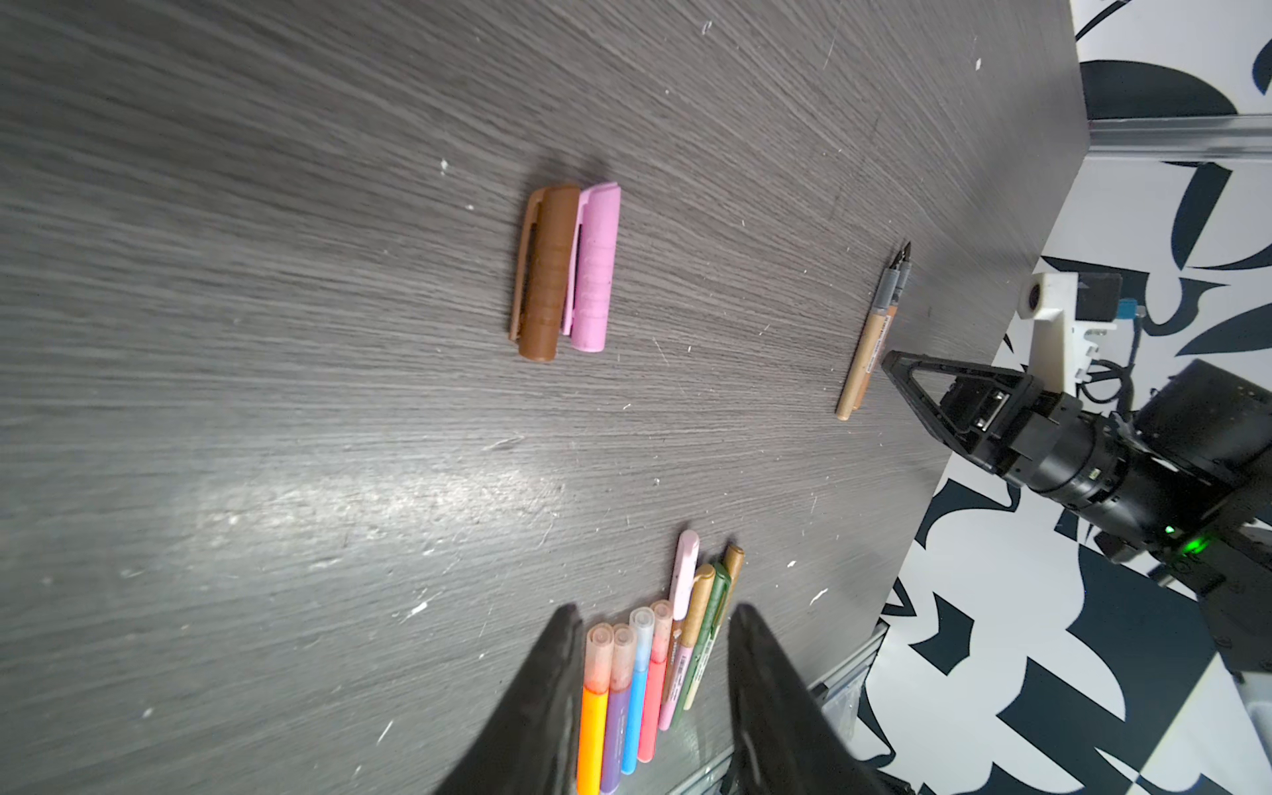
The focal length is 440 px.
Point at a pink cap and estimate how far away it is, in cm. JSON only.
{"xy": [686, 550], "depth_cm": 26.6}
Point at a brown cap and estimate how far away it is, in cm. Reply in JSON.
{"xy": [540, 285], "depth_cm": 15.3}
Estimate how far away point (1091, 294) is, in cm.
30.3
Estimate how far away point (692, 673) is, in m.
0.34
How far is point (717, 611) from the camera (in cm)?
31.7
